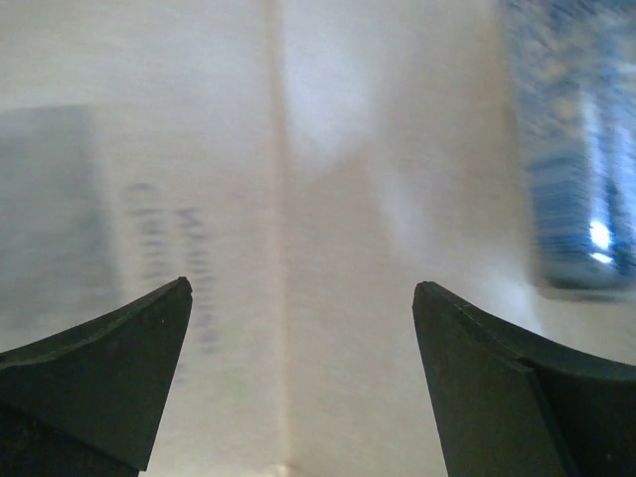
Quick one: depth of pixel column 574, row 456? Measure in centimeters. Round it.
roughly 6 centimeters
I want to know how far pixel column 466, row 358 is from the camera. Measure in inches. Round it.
roughly 4 inches
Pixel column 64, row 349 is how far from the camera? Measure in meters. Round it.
roughly 0.08 meters
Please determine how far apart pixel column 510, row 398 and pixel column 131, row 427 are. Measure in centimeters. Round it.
roughly 9 centimeters
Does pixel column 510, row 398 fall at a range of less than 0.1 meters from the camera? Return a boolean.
true
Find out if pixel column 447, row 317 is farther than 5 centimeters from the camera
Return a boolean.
true
